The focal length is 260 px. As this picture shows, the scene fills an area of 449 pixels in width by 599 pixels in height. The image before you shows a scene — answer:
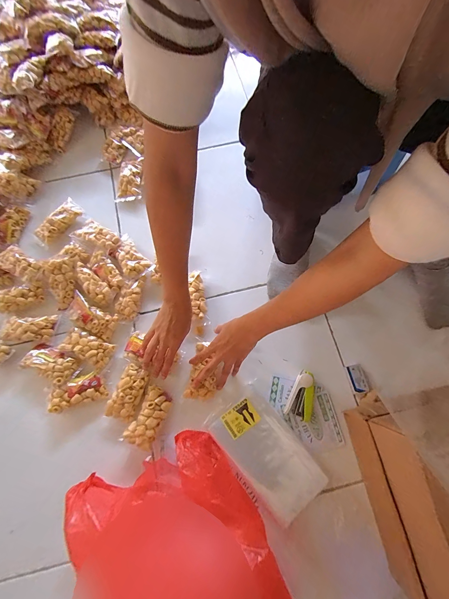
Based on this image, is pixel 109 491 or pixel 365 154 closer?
pixel 365 154

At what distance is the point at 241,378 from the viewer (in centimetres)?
51.1

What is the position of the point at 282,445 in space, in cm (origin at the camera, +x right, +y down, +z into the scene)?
(10.8, 27.1, 48.6)

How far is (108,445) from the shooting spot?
19.45 inches

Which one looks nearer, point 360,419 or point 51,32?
point 360,419

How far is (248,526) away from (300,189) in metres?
0.482

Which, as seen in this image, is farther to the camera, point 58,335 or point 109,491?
point 58,335

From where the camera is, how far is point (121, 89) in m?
0.659

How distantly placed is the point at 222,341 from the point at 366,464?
31.6 centimetres

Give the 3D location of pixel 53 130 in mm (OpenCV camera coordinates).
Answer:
(-430, -423, 653)

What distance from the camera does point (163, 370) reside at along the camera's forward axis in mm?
496

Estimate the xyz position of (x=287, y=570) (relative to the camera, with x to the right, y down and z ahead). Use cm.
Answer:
(10.4, 44.7, 43.0)

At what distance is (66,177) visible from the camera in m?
0.670

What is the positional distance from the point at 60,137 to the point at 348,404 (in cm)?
91.4

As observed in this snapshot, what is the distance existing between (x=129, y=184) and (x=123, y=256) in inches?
7.52

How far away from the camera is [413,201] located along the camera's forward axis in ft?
0.659

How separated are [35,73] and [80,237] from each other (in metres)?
0.379

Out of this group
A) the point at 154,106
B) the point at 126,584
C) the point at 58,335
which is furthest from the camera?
the point at 58,335

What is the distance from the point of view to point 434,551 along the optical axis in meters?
0.314

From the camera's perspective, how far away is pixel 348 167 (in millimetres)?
256

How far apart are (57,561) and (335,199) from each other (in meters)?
0.703

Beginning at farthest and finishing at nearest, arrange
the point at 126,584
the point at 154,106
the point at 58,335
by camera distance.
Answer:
the point at 58,335 > the point at 126,584 > the point at 154,106

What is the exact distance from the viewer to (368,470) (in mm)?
430
